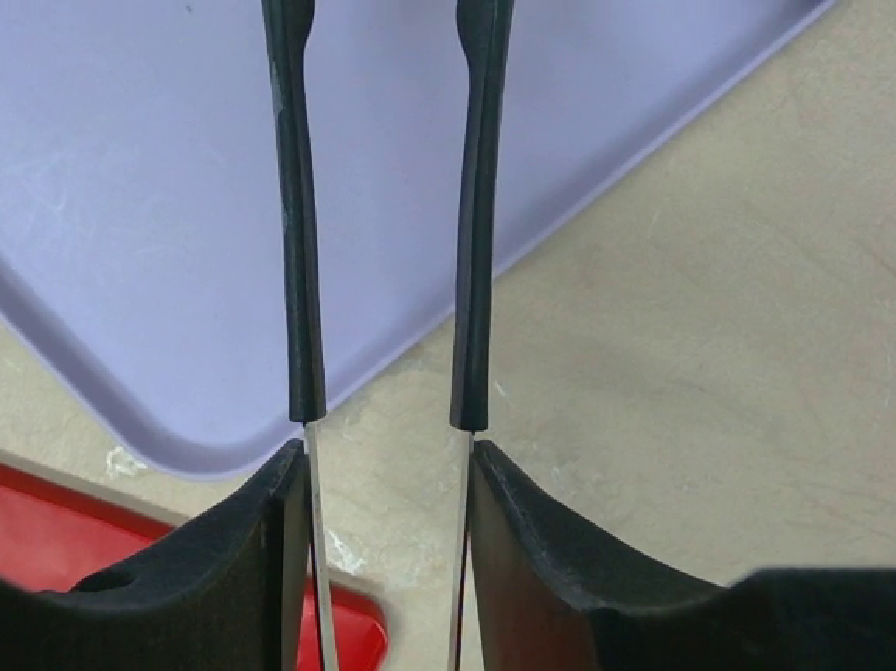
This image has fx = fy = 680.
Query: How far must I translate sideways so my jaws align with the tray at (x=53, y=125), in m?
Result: left by 0.104
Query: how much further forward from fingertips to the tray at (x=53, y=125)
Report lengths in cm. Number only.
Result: 10.8
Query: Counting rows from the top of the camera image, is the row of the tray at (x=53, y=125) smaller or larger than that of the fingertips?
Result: smaller
